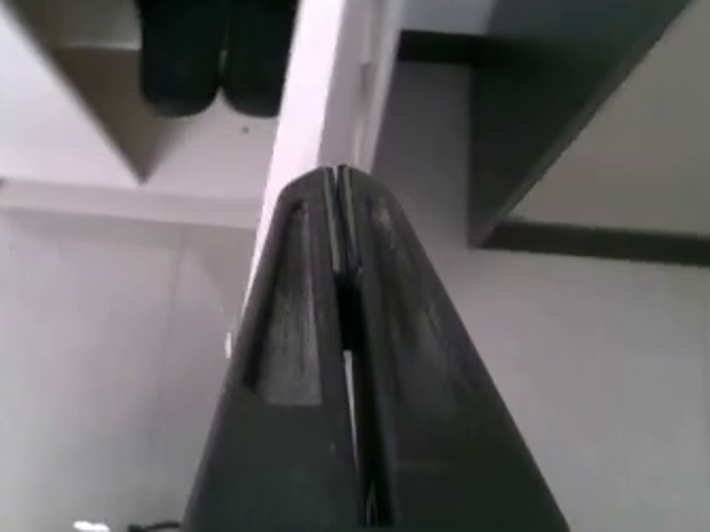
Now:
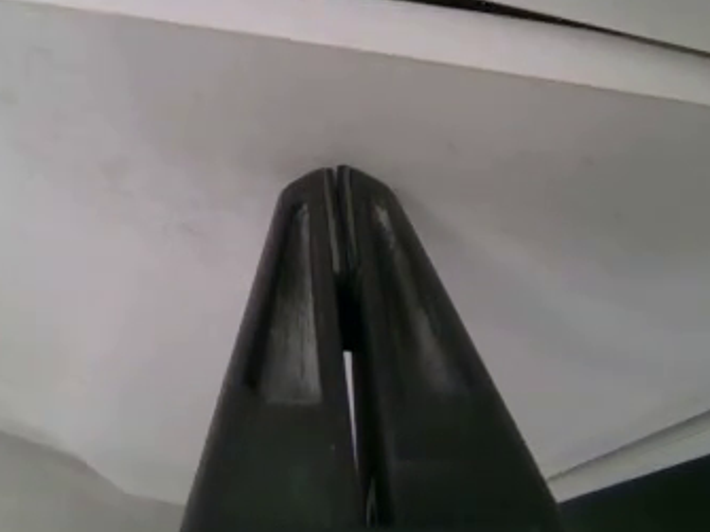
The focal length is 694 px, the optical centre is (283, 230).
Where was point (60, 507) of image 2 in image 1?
[96, 258]
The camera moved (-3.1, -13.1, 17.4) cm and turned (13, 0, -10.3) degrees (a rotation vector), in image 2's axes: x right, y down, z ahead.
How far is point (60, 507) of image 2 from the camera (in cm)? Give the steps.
Match in image 1: (96, 258)
Lens distortion: small
Without the rotation = (96, 258) rotated by (-13, 0, 10.3) degrees = (74, 383)
Disparity in y = 383 - 507 = -124 px
Pixels from centre = 383 - 230 = 153 px
Depth = (focal length × move down - pixels from centre × move ahead) / disparity = (694 × (-13.1) - 153 × 17.4) / (-124) = (-9091.4 - 2662.2) / (-124) = -11753.6 / (-124) = 94.8 cm
